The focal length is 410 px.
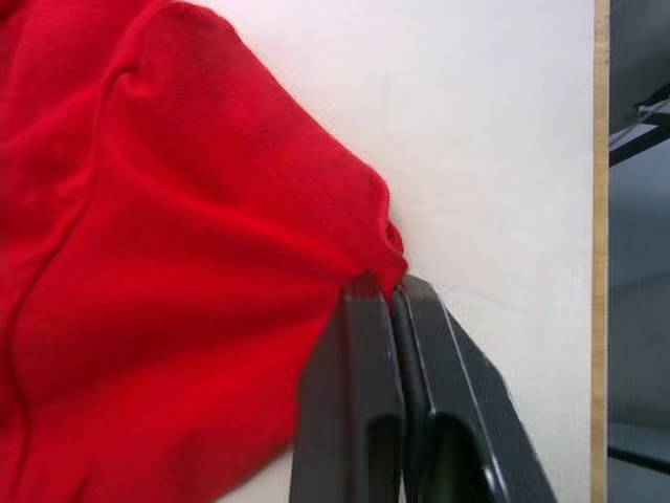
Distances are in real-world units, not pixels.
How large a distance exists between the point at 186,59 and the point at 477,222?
90 mm

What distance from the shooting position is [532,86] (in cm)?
11.7

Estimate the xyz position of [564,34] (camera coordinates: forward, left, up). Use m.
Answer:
(0.122, -0.070, 0.066)

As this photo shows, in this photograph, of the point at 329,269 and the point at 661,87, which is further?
the point at 661,87

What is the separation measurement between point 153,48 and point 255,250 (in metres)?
0.066

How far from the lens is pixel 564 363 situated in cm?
9.1

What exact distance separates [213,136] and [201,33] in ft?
0.100

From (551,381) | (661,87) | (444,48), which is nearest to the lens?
(551,381)

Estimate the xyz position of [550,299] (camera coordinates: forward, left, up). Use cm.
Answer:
(9.6, -5.1, -1.1)

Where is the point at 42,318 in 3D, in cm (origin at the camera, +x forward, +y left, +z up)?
(10.2, 7.3, -1.6)

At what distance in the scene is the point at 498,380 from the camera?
63 mm

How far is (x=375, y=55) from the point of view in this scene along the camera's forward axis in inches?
5.12

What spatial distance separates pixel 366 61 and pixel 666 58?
13.72 inches

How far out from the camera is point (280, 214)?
105 millimetres

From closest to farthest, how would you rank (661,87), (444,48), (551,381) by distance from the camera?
(551,381) → (444,48) → (661,87)

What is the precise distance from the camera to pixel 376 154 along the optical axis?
4.53 inches

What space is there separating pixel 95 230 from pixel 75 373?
0.121 ft

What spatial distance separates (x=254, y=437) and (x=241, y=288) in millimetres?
34

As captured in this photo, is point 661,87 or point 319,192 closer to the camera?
point 319,192

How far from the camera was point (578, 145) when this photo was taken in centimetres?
10.9

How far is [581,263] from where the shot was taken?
0.324 feet

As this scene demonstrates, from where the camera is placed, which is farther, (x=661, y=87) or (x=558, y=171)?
(x=661, y=87)

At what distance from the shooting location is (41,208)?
4.49 inches
